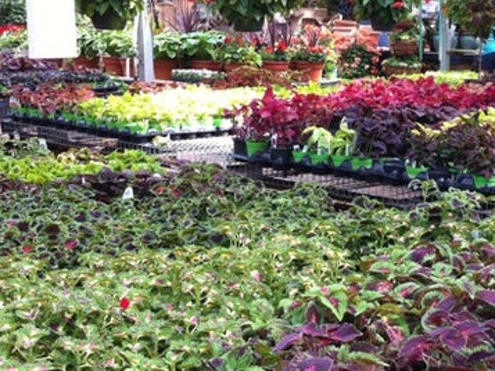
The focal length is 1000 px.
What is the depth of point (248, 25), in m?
6.715
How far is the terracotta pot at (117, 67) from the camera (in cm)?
1176.6
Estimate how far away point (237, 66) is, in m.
10.773
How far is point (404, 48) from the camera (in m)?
12.773
